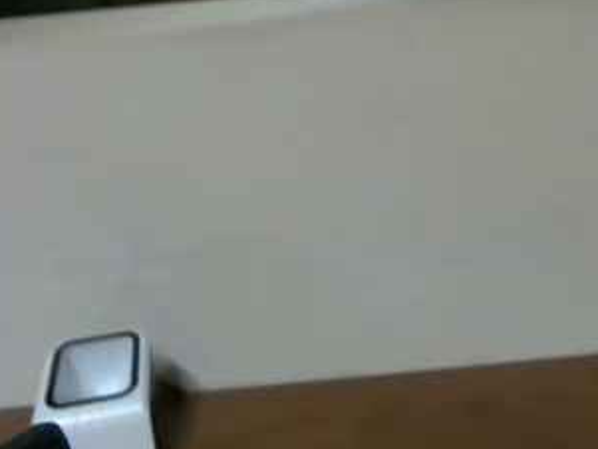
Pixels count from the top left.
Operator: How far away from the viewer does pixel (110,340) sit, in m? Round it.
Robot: 0.59 meters.
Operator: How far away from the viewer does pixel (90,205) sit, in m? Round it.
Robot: 0.62 meters.
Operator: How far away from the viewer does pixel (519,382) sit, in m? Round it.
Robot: 0.58 meters.
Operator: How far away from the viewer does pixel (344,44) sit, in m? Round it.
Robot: 0.56 meters.
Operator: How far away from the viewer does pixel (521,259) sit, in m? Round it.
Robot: 0.59 meters.
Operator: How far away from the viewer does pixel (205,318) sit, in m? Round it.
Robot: 0.63 meters.
